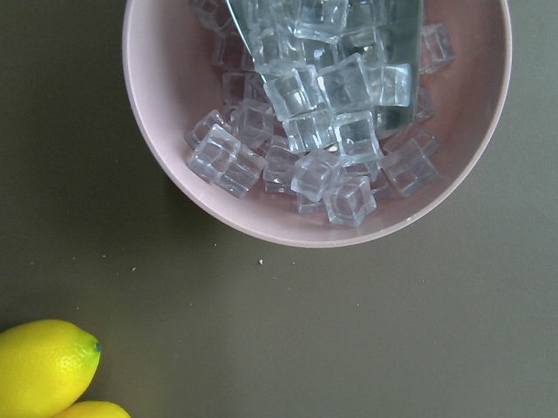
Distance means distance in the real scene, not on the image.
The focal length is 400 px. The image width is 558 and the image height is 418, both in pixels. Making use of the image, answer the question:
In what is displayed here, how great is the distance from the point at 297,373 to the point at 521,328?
18.6 centimetres

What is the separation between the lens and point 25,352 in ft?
0.870

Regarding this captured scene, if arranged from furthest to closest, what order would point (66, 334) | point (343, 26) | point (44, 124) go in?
point (44, 124), point (66, 334), point (343, 26)

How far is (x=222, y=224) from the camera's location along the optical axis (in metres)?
0.313

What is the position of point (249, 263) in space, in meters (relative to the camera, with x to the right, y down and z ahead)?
(-0.024, 0.044, 0.317)

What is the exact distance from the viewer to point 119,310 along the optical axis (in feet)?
1.042

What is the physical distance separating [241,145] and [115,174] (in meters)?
0.119

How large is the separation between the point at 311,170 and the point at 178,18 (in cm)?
12.1

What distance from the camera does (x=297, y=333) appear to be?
0.323 metres

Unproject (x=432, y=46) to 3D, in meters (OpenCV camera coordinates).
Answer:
(0.094, -0.099, 0.248)

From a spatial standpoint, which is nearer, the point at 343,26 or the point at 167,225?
the point at 343,26

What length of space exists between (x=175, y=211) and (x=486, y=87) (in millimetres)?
225

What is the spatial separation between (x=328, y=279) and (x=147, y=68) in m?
0.200

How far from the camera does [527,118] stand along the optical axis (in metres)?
0.310

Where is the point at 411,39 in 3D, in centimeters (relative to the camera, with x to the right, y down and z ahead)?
(6.9, -8.9, 21.2)

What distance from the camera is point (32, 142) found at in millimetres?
304

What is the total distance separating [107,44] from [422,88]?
0.748 ft

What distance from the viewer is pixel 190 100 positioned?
26.5cm

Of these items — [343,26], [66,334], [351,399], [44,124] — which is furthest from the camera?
[351,399]

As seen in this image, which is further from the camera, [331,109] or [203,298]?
[203,298]

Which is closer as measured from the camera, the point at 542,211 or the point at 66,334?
the point at 66,334

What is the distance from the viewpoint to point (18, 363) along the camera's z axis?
262mm

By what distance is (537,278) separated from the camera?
0.323 m
